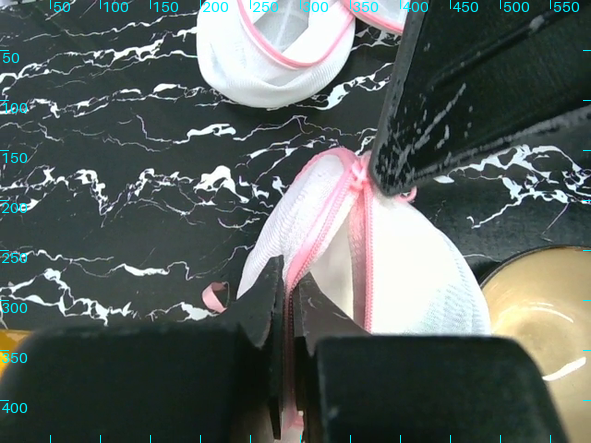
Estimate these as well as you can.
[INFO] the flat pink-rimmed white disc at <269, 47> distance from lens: 28.2cm
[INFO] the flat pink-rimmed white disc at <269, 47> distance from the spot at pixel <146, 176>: 18.1cm
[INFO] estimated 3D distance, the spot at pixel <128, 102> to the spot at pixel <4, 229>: 19.3cm
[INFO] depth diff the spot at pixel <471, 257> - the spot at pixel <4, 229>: -10.0cm
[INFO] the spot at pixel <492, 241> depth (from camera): 28.6cm
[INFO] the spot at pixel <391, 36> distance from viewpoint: 34.8cm
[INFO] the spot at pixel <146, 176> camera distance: 36.6cm
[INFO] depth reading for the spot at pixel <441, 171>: 10.6cm
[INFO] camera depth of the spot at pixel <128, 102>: 39.4cm
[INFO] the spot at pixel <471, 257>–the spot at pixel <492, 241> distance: 2.1cm
